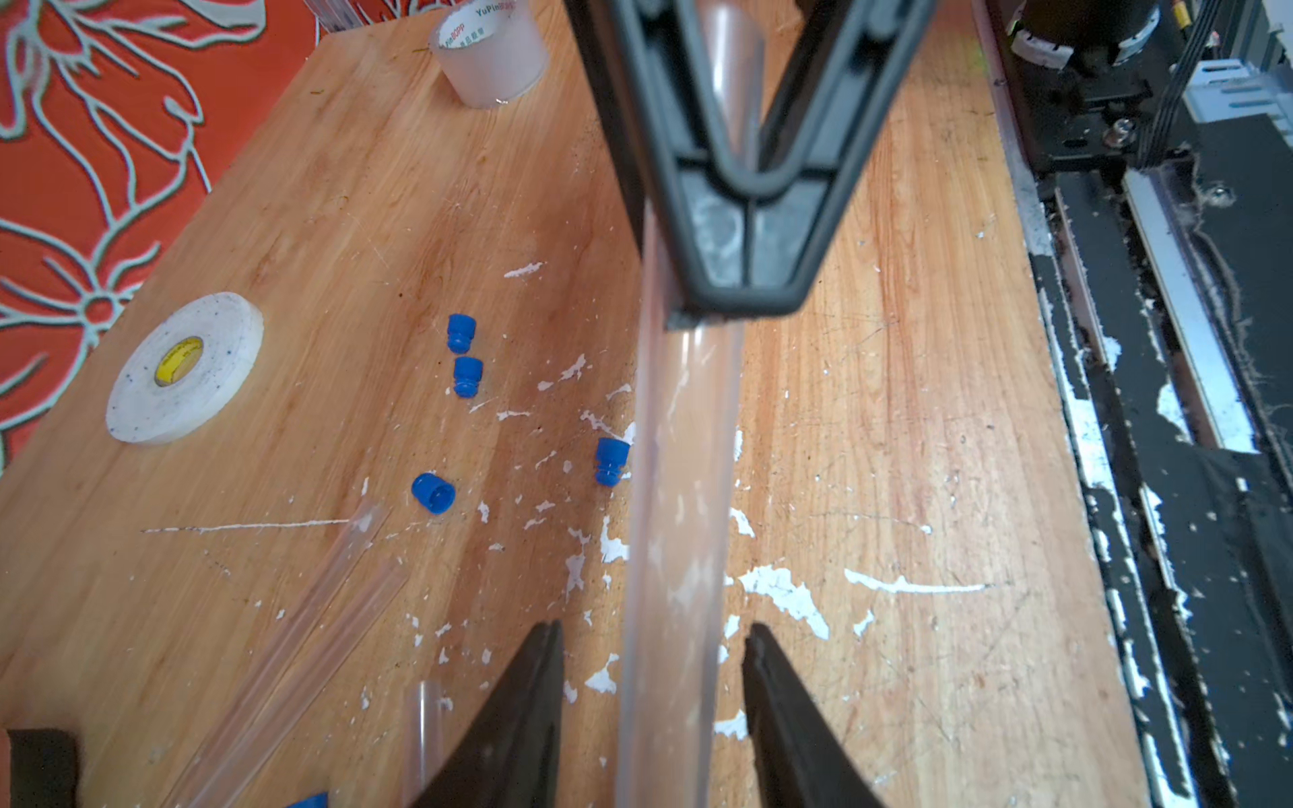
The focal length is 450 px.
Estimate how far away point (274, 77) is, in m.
0.573
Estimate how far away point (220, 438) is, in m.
0.315
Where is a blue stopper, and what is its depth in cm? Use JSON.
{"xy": [460, 324], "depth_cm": 28.9}
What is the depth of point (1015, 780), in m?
0.151
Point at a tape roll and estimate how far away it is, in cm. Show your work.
Position in the image: (487, 43)
Edges: (442, 69), (539, 32)
Size in pixels = √((539 - 442)² + (69 - 32)²) = 104 px
True size ≈ 9.1 cm
Distance from the camera = focal length · true size / size in pixels = 450 · 9.1 / 104 = 39.4 cm
